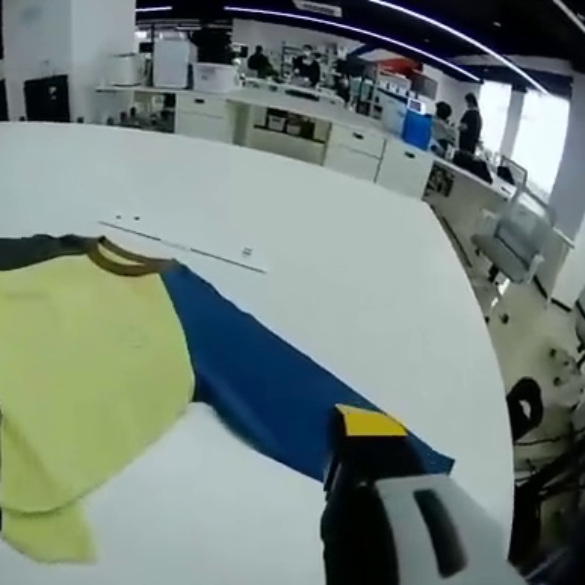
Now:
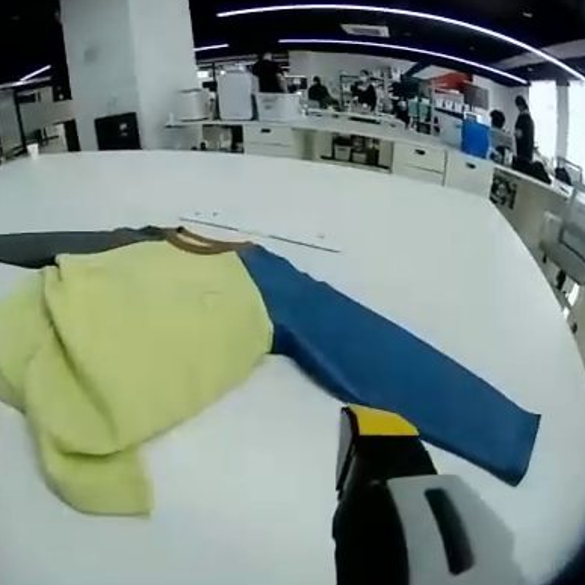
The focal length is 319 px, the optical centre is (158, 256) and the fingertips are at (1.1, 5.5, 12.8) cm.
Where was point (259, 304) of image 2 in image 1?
[181, 342]
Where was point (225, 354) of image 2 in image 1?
[147, 403]
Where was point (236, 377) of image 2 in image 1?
[159, 429]
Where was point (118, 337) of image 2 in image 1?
[42, 384]
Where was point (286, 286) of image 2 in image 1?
[210, 319]
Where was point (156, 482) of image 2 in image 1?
[93, 533]
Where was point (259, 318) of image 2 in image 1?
[181, 359]
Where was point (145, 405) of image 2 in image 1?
[72, 461]
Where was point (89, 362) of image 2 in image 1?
[16, 415]
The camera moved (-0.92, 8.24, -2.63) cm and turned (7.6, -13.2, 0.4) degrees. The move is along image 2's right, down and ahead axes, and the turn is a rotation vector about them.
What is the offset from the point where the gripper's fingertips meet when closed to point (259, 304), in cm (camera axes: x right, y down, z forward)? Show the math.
Same point in image 1: (181, 342)
Lens distortion: small
Corrected for the turn = (181, 342) rotated by (-7.6, 13.2, -0.4) degrees = (261, 394)
Shift in y = 394 - 304 = 90 px
Pixels from centre = 394 - 256 = 138 px
Depth = (focal length * move down - pixels from centre * move ahead) / shift = (319 * 8.24 - 138 * (-2.63)) / 90 = (2628.56 - (-362.94)) / 90 = 2991.5 / 90 = 33.2 cm
Right of the camera ~ 11.0 cm
Down from the camera ~ 5.2 cm
Offset = (right, down, depth) - fingertips = (11.0, 5.2, 33.2) - (1.1, 5.5, 12.8) = (9.9, -0.3, 20.4) cm
Is that point where the fingertips would close? no
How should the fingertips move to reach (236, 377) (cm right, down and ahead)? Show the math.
Same point in image 1: (159, 429)
Lens distortion: too large to triangulate
Depth ~ 24.6 cm
Right of the camera ~ 6.5 cm
Down from the camera ~ 10.0 cm
Offset = (right, down, depth) - fingertips = (6.5, 10.0, 24.6) - (1.1, 5.5, 12.8) = (5.4, 4.5, 11.8) cm
Is that point where the fingertips would close? no
